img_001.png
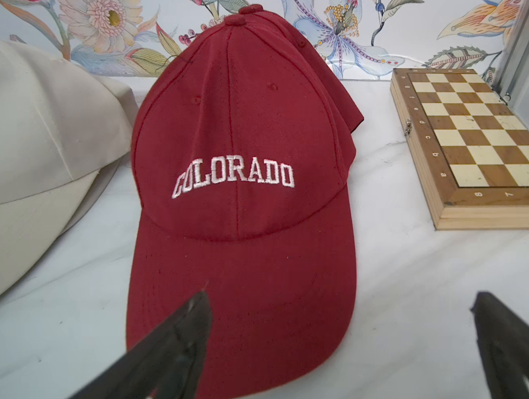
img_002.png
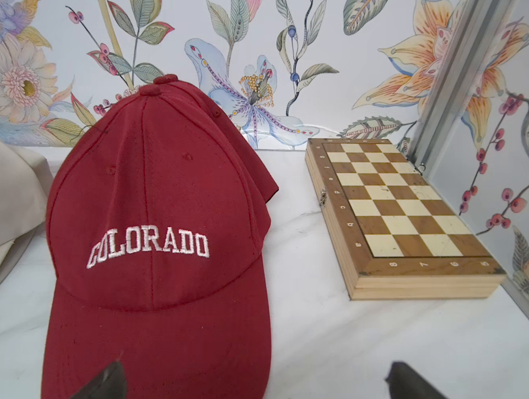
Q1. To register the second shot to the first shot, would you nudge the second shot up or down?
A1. up

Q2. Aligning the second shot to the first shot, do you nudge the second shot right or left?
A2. right

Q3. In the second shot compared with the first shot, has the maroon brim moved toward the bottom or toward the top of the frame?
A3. toward the bottom

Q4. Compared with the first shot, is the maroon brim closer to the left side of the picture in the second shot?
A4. yes

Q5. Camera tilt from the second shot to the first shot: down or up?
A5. down

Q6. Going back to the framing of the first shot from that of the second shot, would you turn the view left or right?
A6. left

